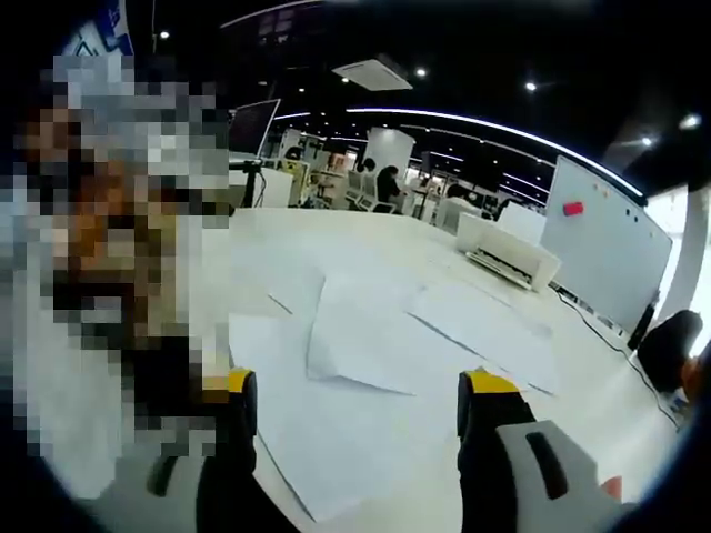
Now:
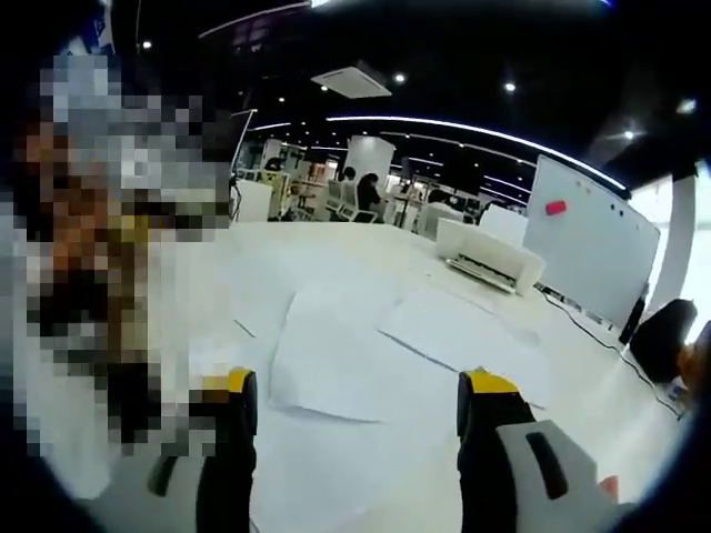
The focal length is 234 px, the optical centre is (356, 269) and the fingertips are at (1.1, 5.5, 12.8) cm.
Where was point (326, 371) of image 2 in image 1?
[361, 347]
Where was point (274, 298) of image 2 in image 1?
[305, 279]
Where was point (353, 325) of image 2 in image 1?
[382, 308]
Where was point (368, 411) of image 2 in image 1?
[401, 384]
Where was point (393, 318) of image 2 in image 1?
[418, 303]
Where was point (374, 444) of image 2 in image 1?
[406, 419]
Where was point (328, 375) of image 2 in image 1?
[362, 350]
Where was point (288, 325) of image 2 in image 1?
[322, 305]
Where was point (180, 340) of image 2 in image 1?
[218, 313]
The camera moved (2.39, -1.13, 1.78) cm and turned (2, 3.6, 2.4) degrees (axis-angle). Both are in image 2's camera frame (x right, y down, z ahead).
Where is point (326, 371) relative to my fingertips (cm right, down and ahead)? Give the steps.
Same point in image 1: (361, 347)
Lens distortion: too large to triangulate
Estimated depth: about 22.6 cm
Right of the camera: about -3.1 cm
Down from the camera: about 10.7 cm
Offset = (right, down, depth) - fingertips = (-3.1, 10.7, 22.6) - (1.1, 5.5, 12.8) = (-4.2, 5.2, 9.8) cm
Between the fingers? no
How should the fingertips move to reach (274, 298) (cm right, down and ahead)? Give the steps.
Same point in image 1: (305, 279)
Lens distortion: too large to triangulate
Estimated depth: about 33.4 cm
Right of the camera: about -12.2 cm
Down from the camera: about 4.3 cm
Offset = (right, down, depth) - fingertips = (-12.2, 4.3, 33.4) - (1.1, 5.5, 12.8) = (-13.3, -1.2, 20.6) cm
Between the fingers? no
